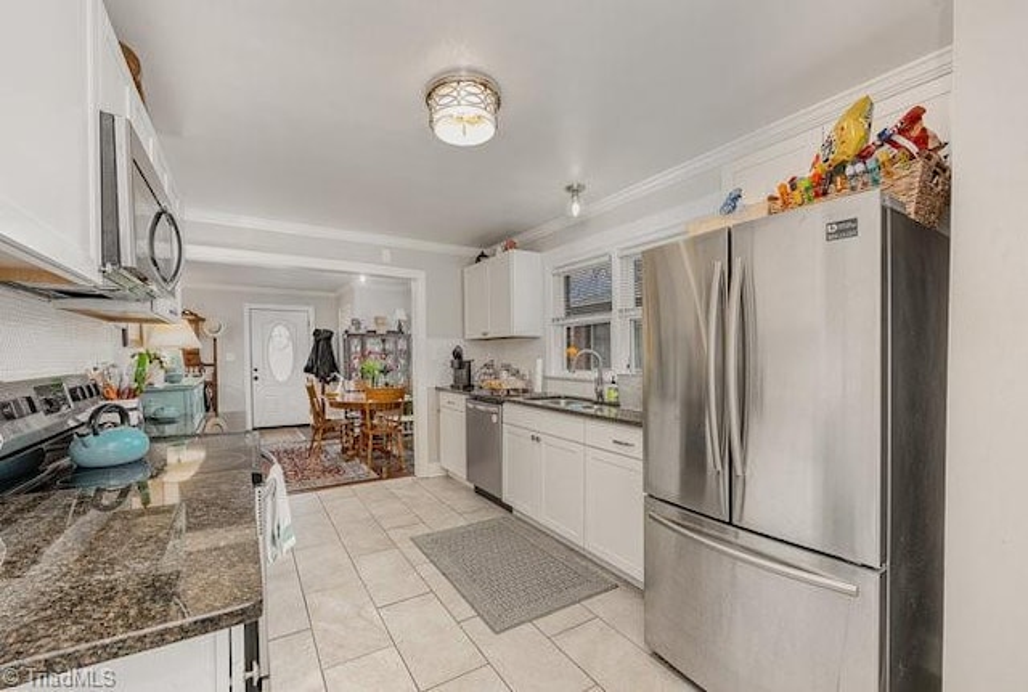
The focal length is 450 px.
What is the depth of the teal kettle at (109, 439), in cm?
139.4
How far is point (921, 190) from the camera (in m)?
1.418
